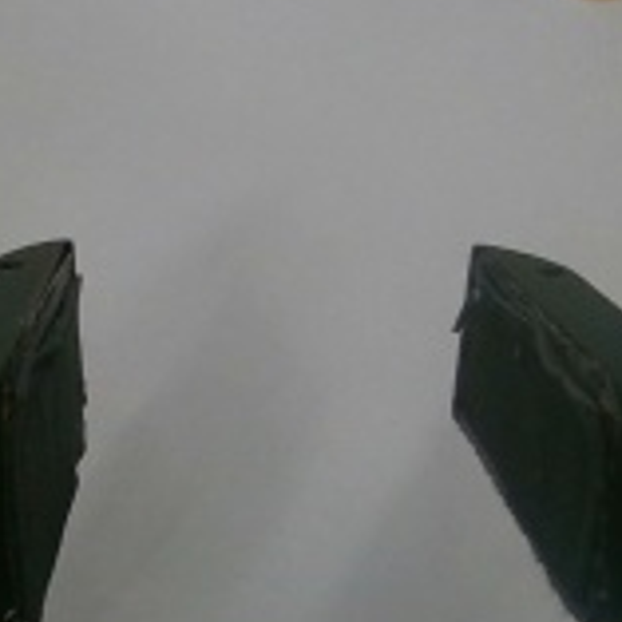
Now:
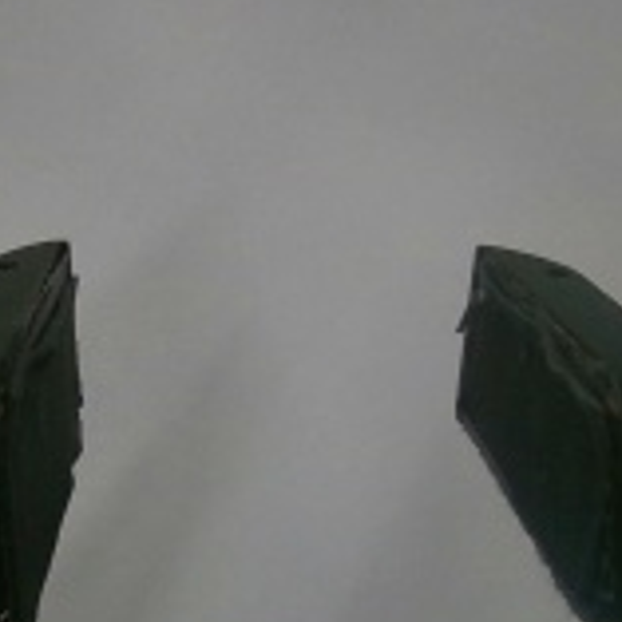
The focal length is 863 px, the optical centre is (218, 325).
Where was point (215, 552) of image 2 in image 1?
[256, 599]
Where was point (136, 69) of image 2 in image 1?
[171, 48]
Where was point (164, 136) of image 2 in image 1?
[202, 124]
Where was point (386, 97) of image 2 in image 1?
[452, 74]
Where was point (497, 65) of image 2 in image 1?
[580, 34]
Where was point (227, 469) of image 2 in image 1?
[270, 504]
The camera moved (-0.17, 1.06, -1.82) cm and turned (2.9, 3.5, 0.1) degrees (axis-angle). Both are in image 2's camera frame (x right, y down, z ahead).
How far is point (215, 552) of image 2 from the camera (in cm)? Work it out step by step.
In image 1: (256, 599)
Lens distortion: small
With the camera's turn undone = (256, 599) rotated by (-2.9, -3.5, -0.1) degrees = (204, 648)
Parallax in y = 648 − 552 = 96 px
Pixels from centre = 648 − 325 = 323 px
Depth = (focal length × move down − pixels from centre × move ahead) ÷ parallax = (863 × 1.06 − 323 × (-1.82)) ÷ 96 = (914.78 − (-587.86)) ÷ 96 = 1502.64 ÷ 96 = 15.7 cm
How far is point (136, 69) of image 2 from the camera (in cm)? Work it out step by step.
In image 1: (171, 48)
Lens distortion: small
With the camera's turn undone = (171, 48) rotated by (-2.9, -3.5, -0.1) degrees = (119, 94)
Parallax in y = 94 − 69 = 25 px
Pixels from centre = 94 − 325 = -231 px
Depth = (focal length × move down − pixels from centre × move ahead) ÷ parallax = (863 × 1.06 − (-231) × (-1.82)) ÷ 25 = (914.78 − 420.42) ÷ 25 = 494.36 ÷ 25 = 19.8 cm
